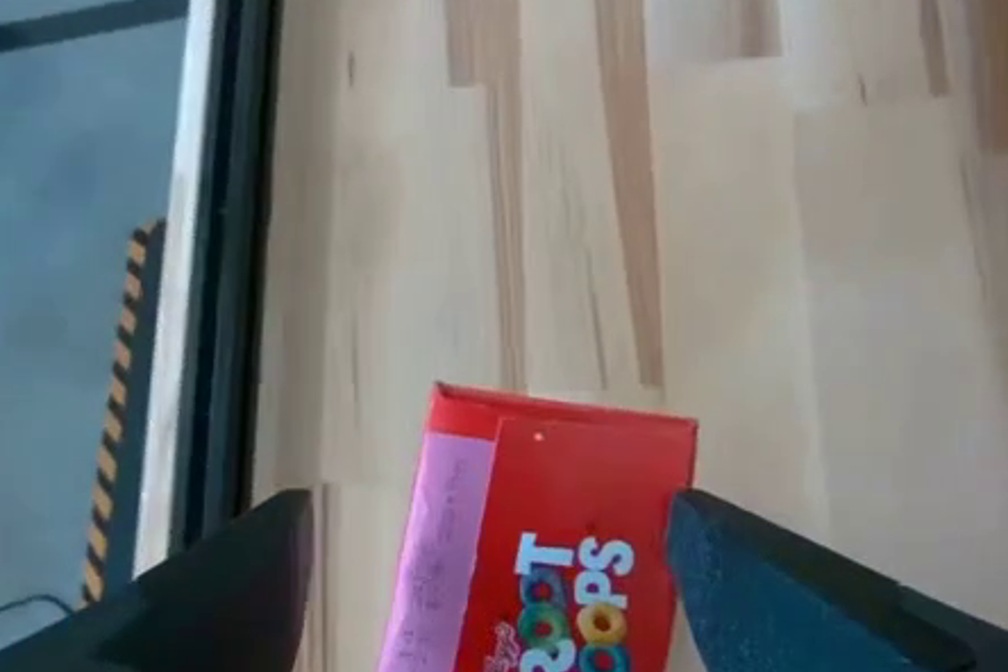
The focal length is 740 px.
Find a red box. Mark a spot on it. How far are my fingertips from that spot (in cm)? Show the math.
Where the fingertips would meet: pixel (504, 527), depth ~ 11.0 cm
Red box: pixel (530, 630), depth ~ 11.1 cm
Ahead = object depth - fingertip depth = 11.1 - 11.0 = 0.1 cm
Right of the fingertips ~ 0.4 cm
Down from the fingertips ~ 1.6 cm
Total distance = sqrt(ahead**2 + right**2 + down**2) = sqrt(0.1**2 + 0.4**2 + 1.6**2) = 1.7 cm
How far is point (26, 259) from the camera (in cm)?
140.6
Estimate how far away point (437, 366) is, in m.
0.246
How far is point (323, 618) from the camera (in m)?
0.240
